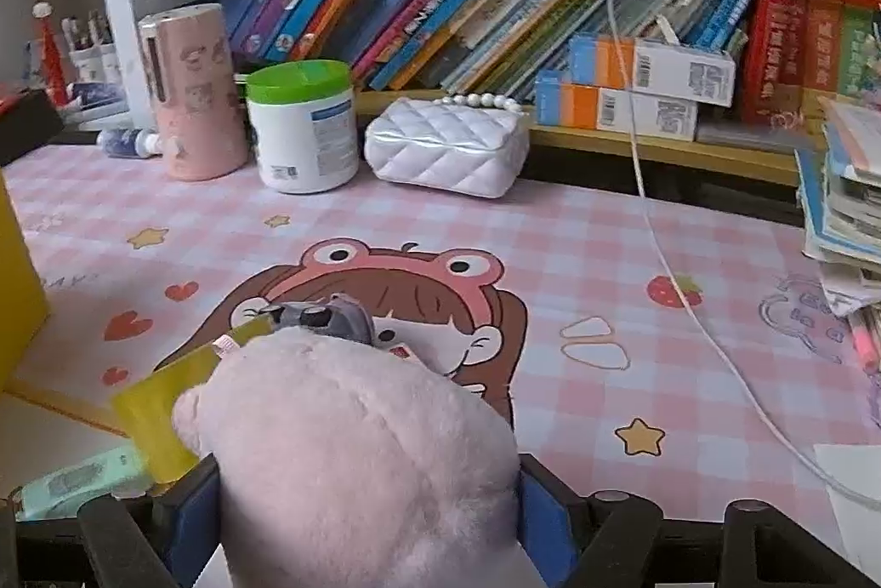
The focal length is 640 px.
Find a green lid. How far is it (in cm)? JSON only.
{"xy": [302, 81], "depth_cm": 51.2}
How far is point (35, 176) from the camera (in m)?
0.679
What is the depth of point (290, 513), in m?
0.112
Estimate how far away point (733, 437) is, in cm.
28.2
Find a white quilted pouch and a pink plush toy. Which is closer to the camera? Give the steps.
White quilted pouch: pixel (448, 146), depth ≈ 48.3 cm
Pink plush toy: pixel (368, 499), depth ≈ 11.1 cm
Compare the depths: 11.1 < 48.3
Closer: pink plush toy
